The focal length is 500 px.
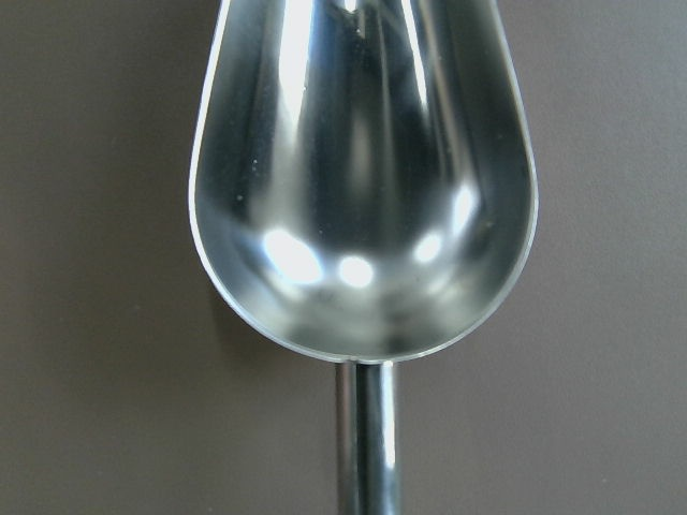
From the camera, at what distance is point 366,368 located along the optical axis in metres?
0.15

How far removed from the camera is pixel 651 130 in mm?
182

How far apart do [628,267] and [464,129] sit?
3.30 inches

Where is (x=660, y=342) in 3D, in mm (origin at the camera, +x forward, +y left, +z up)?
(189, -120, -33)

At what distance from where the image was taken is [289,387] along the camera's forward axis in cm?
18.5

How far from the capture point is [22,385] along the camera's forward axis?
18.1cm

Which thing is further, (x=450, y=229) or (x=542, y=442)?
(x=542, y=442)

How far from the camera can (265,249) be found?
0.16 metres

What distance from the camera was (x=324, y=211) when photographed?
167mm

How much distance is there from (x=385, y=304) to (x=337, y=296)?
1.6 centimetres

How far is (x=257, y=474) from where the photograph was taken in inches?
7.39

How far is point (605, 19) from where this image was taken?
17.9 centimetres

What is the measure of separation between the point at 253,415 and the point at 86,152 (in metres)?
0.11

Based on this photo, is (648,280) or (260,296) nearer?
(260,296)

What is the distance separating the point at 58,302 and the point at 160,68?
0.09 m

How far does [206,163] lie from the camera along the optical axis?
16.3 centimetres

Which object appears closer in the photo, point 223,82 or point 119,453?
point 223,82

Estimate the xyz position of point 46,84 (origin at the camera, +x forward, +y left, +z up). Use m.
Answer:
(0.173, 0.104, 0.060)

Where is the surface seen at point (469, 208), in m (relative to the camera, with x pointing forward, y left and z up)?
(0.165, -0.041, 0.016)

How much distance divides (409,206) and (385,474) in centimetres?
8.7

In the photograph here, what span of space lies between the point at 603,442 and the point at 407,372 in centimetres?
8.2
